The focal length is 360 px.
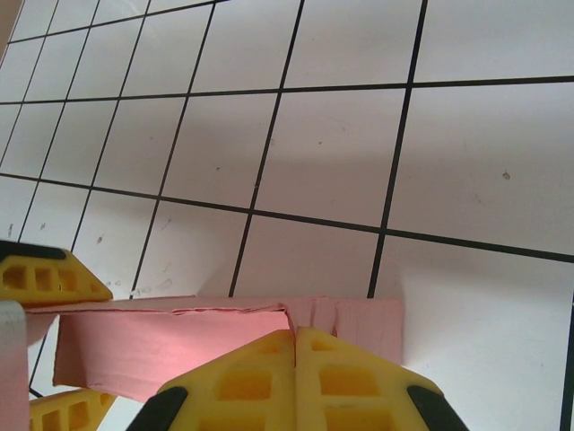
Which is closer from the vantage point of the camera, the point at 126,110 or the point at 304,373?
the point at 304,373

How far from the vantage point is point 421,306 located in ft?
0.663

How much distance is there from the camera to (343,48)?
0.871 ft

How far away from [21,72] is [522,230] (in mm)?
619

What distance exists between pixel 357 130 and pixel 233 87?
12.5 cm

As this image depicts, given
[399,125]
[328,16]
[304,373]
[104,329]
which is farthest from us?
[328,16]

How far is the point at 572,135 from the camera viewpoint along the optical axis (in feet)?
0.619

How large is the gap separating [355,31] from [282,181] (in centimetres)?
12.6

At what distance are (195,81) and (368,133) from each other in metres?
0.181

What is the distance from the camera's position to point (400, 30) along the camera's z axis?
0.814ft

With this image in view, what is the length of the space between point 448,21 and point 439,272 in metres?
0.167

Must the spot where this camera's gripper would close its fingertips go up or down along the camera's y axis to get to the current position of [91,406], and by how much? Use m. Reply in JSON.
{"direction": "down", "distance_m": 0.053}

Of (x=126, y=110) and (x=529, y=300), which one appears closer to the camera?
(x=529, y=300)

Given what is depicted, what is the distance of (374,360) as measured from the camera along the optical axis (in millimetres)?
73

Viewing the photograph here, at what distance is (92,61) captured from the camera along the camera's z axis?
1.367 ft

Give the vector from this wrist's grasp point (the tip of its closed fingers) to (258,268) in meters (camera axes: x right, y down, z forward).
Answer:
(-0.022, 0.001, 0.162)

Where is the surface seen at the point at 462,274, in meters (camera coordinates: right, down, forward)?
(0.098, 0.031, 0.197)

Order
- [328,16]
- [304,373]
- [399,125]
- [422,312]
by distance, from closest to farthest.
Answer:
[304,373] → [422,312] → [399,125] → [328,16]

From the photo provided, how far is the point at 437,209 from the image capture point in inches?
8.29

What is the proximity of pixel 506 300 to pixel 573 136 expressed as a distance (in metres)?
0.095

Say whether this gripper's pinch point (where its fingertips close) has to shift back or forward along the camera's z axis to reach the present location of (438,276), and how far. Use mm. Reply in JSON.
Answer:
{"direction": "forward", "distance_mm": 109}

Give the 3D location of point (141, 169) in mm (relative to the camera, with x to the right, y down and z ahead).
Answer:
(-138, -47, 335)

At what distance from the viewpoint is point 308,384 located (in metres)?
0.064

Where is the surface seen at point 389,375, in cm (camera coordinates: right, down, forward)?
(2.0, 3.0, 6.7)

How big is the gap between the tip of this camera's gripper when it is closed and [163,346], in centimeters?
8.3

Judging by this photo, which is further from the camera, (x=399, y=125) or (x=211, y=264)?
(x=211, y=264)

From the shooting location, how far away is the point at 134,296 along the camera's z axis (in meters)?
0.301
